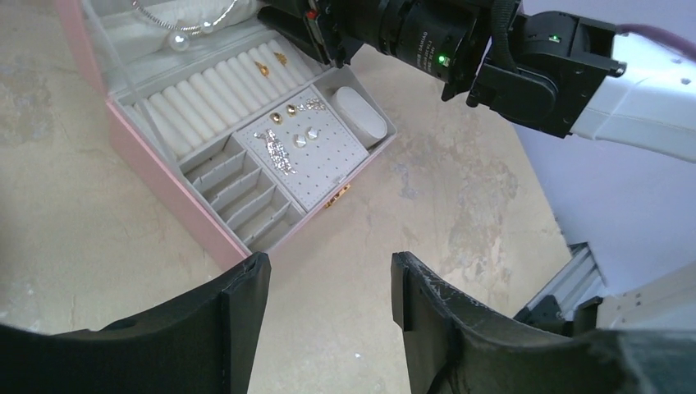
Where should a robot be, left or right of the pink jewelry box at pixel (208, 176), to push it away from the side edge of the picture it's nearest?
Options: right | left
left
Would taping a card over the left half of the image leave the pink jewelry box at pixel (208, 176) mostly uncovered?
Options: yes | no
no
